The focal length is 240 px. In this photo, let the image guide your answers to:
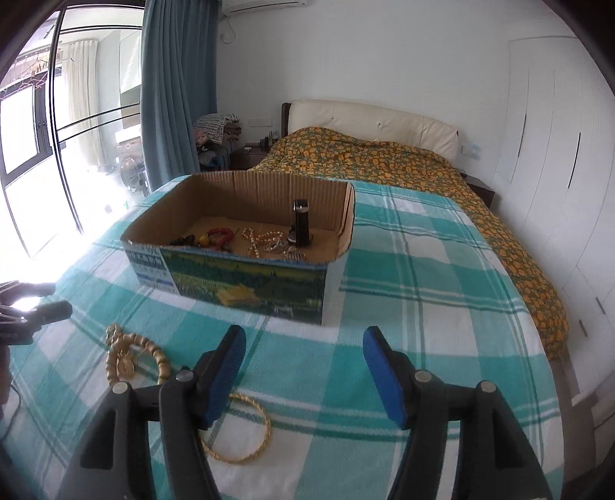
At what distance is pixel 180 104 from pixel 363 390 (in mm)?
2033

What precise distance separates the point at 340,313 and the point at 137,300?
0.892ft

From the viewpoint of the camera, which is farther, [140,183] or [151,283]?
[140,183]

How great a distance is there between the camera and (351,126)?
72.70 inches

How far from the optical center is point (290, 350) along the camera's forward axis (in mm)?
228

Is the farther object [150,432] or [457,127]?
[457,127]

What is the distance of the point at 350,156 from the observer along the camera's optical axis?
173.6cm

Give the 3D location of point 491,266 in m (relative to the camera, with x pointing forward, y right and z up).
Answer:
(0.327, 0.341, 0.000)

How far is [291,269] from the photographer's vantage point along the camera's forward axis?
0.674 ft

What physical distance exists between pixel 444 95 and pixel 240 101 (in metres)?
2.105

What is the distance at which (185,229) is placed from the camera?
0.389 meters

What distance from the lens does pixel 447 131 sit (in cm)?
166.7

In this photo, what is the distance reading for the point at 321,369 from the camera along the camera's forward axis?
0.212 metres

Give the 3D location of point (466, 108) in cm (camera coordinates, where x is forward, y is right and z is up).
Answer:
(155.1, 164.6, 159.0)

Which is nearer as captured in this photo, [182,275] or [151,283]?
[182,275]

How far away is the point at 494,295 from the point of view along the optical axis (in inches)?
10.89

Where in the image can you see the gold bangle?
(246, 434)

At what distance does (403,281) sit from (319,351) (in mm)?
159
